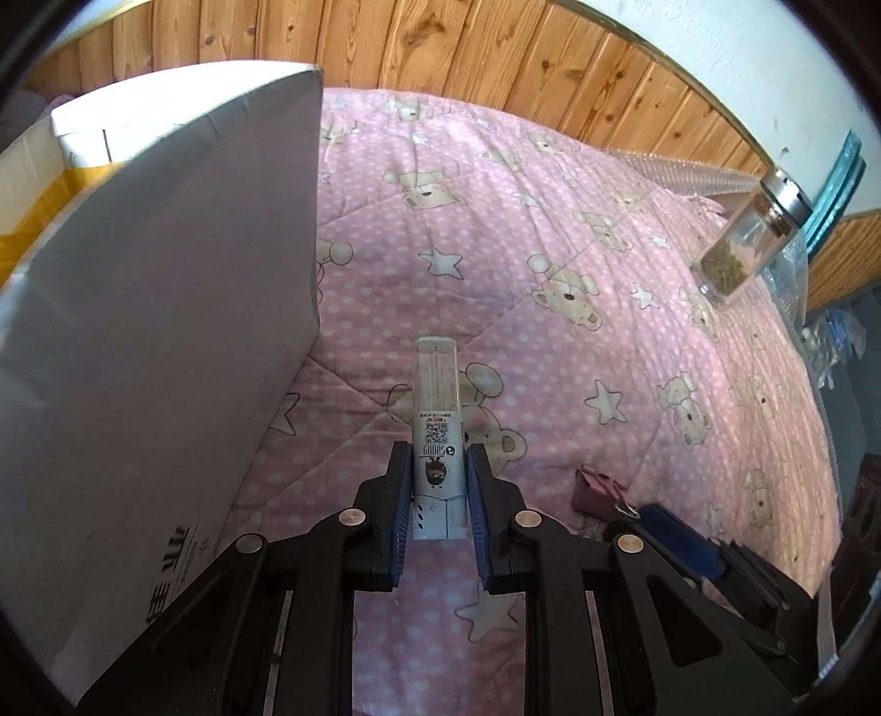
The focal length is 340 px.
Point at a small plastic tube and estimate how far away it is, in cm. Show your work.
Position in the image: (438, 435)
Edge pixels: (413, 438), (463, 438)
Size in the image = 463 - 413 = 50 px
True size ≈ 1.8 cm
Depth = focal length · true size / size in the image = 340 · 1.8 / 50 = 12.2 cm
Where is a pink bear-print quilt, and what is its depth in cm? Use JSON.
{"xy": [550, 276], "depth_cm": 22.0}
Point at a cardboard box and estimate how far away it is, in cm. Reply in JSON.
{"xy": [165, 309], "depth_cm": 4.8}
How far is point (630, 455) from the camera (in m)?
0.164
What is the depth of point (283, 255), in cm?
8.9
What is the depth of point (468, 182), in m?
0.257
